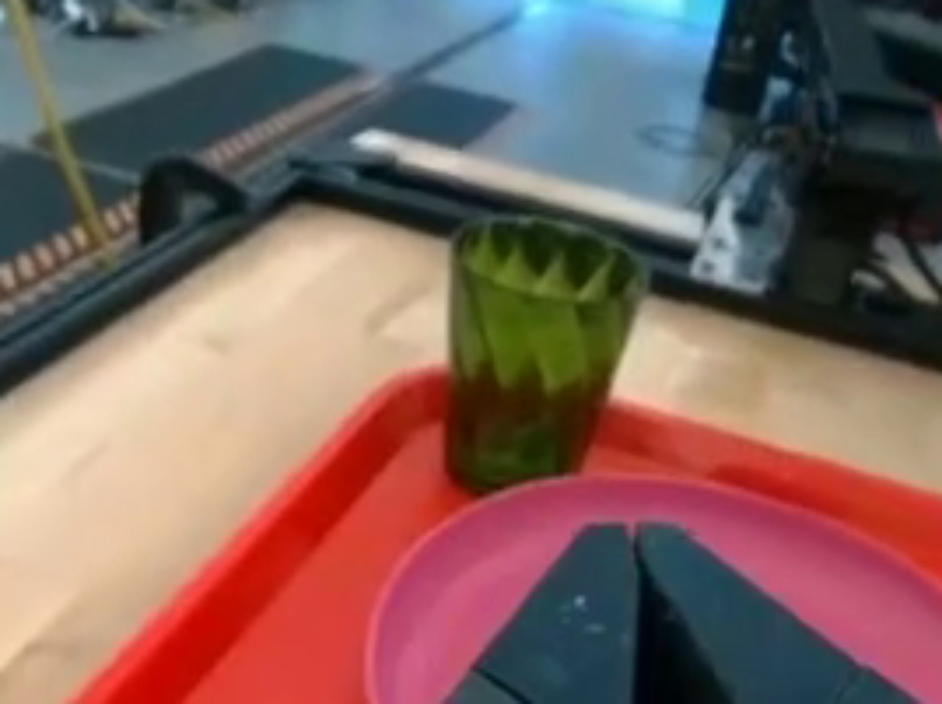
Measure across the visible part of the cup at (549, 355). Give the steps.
Physical size ≈ 7.2 cm
Edges: (452, 353), (616, 358)
Size in pixels = sqrt((616 - 452)^2 + (358 - 353)^2) = 164 px
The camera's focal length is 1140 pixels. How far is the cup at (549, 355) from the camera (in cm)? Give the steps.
Distance from the camera = focal length * physical size / size in pixels = 1140 * 7.2 / 164 = 50.0 cm
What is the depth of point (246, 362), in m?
0.597
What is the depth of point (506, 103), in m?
3.727
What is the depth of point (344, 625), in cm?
43.4
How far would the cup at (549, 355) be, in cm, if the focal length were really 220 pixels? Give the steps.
Distance from the camera = focal length * physical size / size in pixels = 220 * 7.2 / 164 = 9.7 cm
